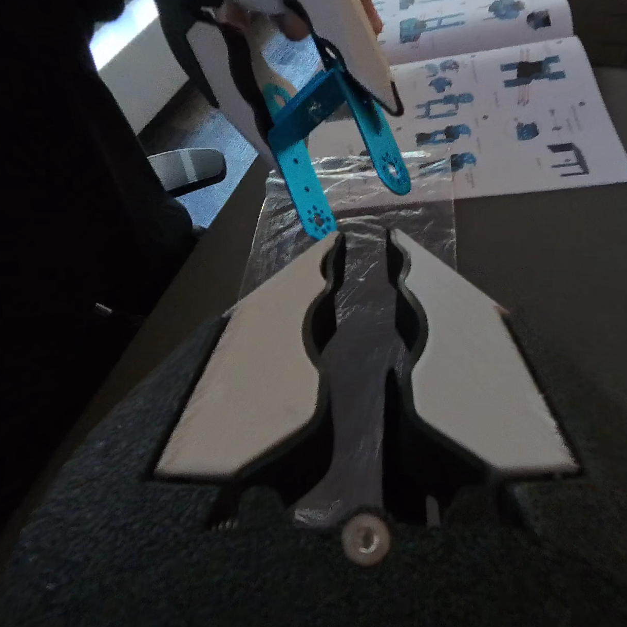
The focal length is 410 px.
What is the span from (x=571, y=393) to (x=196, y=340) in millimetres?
75

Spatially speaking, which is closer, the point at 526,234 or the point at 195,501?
the point at 195,501

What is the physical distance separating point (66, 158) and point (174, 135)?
5.422ft

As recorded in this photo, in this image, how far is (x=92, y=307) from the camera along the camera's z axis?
0.351m

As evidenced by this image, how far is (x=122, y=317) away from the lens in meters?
0.368

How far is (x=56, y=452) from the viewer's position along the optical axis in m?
0.331

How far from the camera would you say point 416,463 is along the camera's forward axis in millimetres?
75

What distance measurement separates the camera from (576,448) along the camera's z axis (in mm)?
63

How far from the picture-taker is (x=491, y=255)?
30.3cm

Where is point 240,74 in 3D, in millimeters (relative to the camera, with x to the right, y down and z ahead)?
(-38, -130, 218)

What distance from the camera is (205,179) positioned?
622 mm

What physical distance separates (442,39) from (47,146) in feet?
1.321

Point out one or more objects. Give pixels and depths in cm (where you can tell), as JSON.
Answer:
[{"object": "bracket", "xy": [304, 113], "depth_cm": 20.2}, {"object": "clear plastic bag", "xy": [358, 209]}, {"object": "open instruction booklet", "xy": [491, 81], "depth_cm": 38.5}]

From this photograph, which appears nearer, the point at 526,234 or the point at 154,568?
the point at 154,568

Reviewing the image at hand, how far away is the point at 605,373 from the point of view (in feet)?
0.800

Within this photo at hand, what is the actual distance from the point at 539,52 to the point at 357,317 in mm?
349

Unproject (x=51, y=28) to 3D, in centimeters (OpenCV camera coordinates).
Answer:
(-19.1, -21.4, 31.8)
